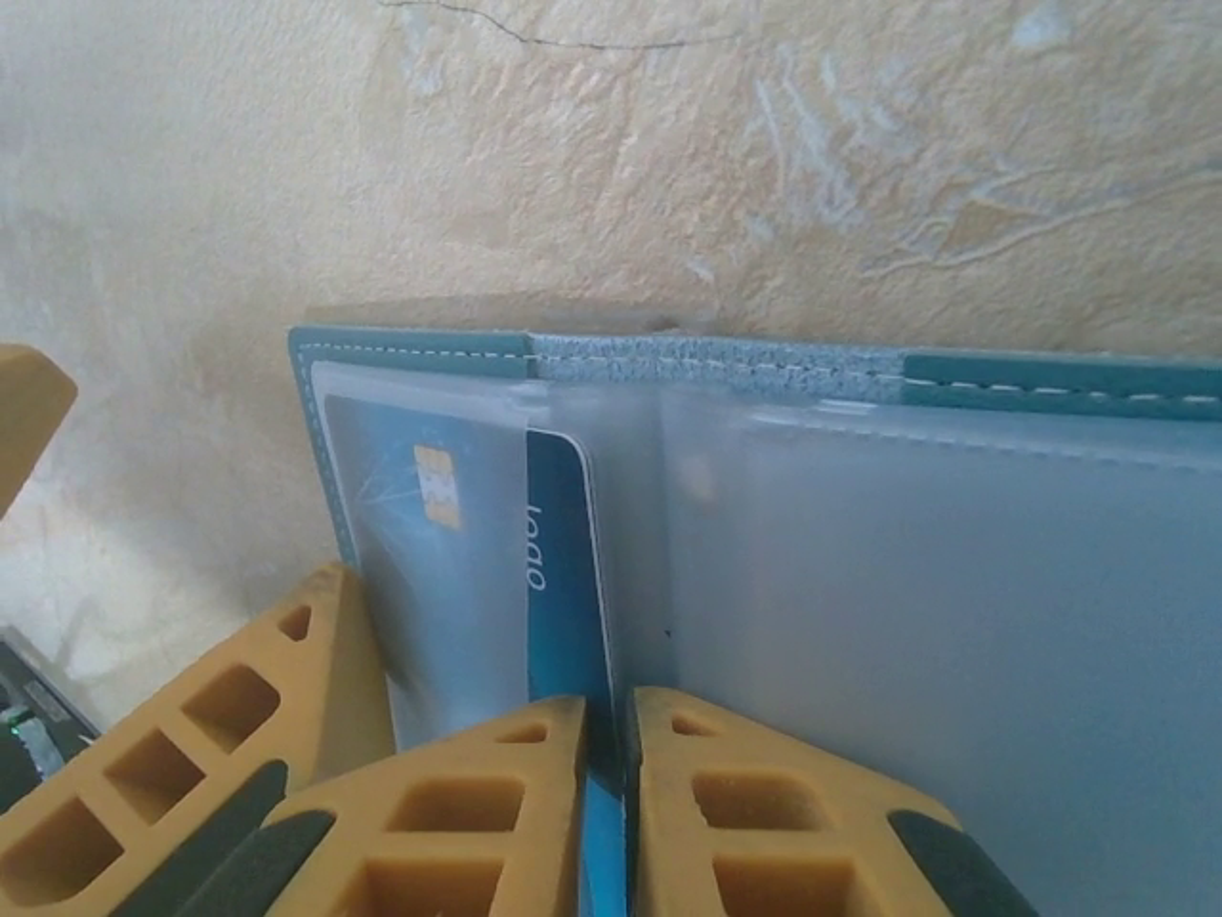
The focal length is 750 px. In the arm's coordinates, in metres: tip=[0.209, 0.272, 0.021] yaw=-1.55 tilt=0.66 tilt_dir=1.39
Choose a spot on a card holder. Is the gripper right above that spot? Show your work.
Card holder: pixel (993, 575)
Going straight down, the gripper lands at: (621, 716)
Offset right in the image ≈ 0.038 m
Offset up in the image ≈ 0.031 m
Image right, in the arm's axes = (cos(yaw), sin(yaw)) = (cos(-1.55), sin(-1.55)) = (0.021, -1.000)
Image up, in the arm's axes = (-sin(yaw), cos(yaw)) = (1.000, 0.021)
Move = offset right × image right + offset up × image up = 0.038 × (0.021, -1.000) + 0.031 × (1.000, 0.021) = (0.032, -0.037) m
New position = tip + move = (0.209, 0.272) + (0.032, -0.037) = (0.241, 0.235) m
Length of the move = √(0.032² + (-0.037)²) = 0.049 m
Lined up (within 0.02 m)? 0.049 ≥ 0.02, so no
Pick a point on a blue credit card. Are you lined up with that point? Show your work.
Blue credit card: pixel (568, 554)
Going straight down, the gripper lands at: (621, 716)
Offset right in the image ≈ -0.009 m
Offset up in the image ≈ 0.020 m
Image right, in the arm's axes = (cos(yaw), sin(yaw)) = (cos(-1.55), sin(-1.55)) = (0.021, -1.000)
Image up, in the arm's axes = (-sin(yaw), cos(yaw)) = (1.000, 0.021)
Move = offset right × image right + offset up × image up = -0.009 × (0.021, -1.000) + 0.020 × (1.000, 0.021) = (0.020, 0.009) m
New position = tip + move = (0.209, 0.272) + (0.020, 0.009) = (0.229, 0.281) m
Length of the move = √(0.020² + 0.009²) = 0.022 m
Lined up (within 0.02 m)? 0.022 ≥ 0.02, so no
